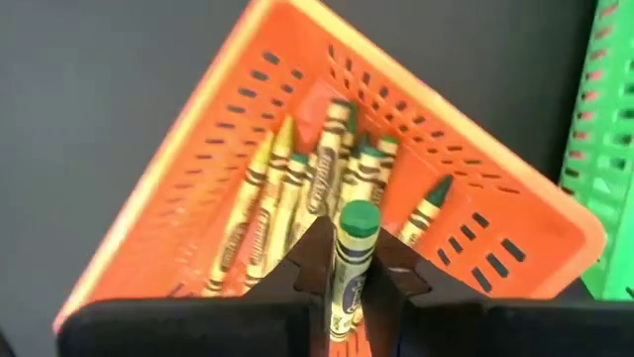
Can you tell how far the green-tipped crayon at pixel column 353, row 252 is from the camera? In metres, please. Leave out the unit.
0.071
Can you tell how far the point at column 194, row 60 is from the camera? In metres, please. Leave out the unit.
0.154
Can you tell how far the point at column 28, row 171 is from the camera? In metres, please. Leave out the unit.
0.185
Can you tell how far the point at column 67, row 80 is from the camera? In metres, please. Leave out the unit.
0.170
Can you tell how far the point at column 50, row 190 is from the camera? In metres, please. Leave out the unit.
0.185
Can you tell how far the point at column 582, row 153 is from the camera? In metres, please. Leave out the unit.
0.111
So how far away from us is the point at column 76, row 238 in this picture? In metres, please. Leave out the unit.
0.187
